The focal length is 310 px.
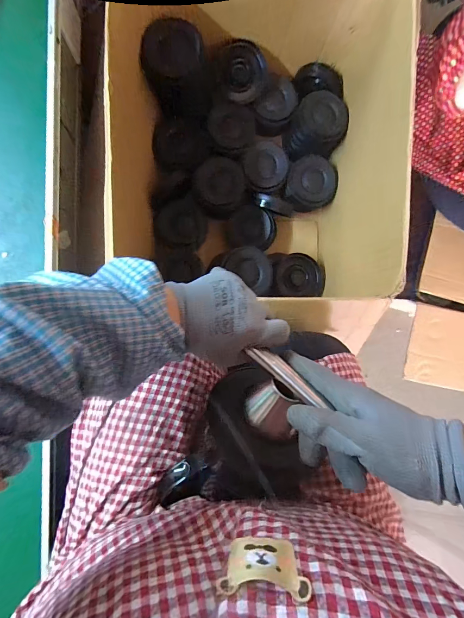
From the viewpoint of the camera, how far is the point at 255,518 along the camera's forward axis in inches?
7.99

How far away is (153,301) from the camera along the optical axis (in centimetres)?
22.6

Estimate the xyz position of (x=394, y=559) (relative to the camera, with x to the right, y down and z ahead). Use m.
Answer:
(0.103, 0.159, 0.200)

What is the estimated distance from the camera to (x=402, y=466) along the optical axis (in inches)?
8.02

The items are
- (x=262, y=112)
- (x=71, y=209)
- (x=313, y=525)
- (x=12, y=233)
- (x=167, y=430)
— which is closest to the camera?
(x=313, y=525)

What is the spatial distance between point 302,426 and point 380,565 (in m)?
0.09

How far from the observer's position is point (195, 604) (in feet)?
0.55

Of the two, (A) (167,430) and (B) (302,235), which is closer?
(A) (167,430)

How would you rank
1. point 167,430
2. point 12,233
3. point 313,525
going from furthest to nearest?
point 12,233, point 167,430, point 313,525

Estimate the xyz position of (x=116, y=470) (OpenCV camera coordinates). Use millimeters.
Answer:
(-123, 172, 333)

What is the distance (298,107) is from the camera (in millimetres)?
742

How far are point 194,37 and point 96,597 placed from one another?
891 millimetres

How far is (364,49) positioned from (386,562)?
0.85m

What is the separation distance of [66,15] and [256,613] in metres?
0.79

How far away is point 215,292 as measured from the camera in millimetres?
286

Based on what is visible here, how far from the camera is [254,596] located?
0.494 feet

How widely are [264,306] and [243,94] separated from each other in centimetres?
56.3

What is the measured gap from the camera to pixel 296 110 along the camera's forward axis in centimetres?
74.5

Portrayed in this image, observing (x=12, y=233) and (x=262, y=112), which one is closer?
(x=12, y=233)

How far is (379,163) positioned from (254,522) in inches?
25.07

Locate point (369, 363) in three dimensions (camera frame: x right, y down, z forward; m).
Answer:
(0.536, 0.213, 1.223)

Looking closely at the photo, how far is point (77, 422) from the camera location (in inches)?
14.67

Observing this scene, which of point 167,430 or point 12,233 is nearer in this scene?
point 167,430
